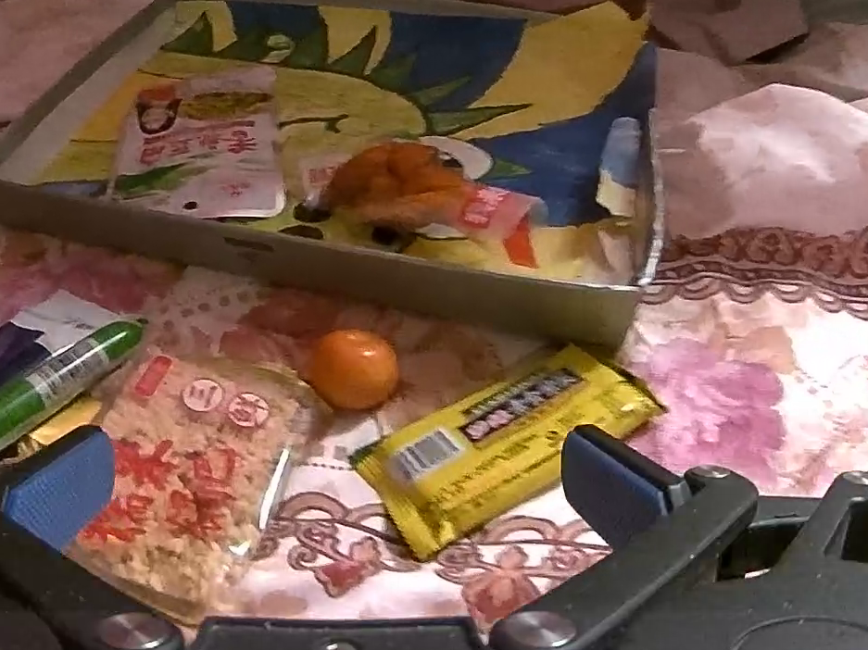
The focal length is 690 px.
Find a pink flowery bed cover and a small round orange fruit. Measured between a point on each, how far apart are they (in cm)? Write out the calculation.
Pink flowery bed cover: at (840, 368), depth ≈ 25.4 cm
Small round orange fruit: at (354, 368), depth ≈ 26.2 cm
Gap in the image plane ≈ 22.5 cm
Depth gap = 26.2 - 25.4 = 0.8 cm
Total distance = √(gap in the image plane² + depth gap²) = √(22.5² + 0.8²) = 22.5 cm
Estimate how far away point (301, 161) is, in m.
0.381
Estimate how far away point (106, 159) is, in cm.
39.9
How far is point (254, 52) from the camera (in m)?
0.483
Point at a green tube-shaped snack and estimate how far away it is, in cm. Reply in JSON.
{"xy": [25, 405], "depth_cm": 24.8}
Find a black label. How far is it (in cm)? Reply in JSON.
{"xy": [523, 404], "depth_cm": 25.3}
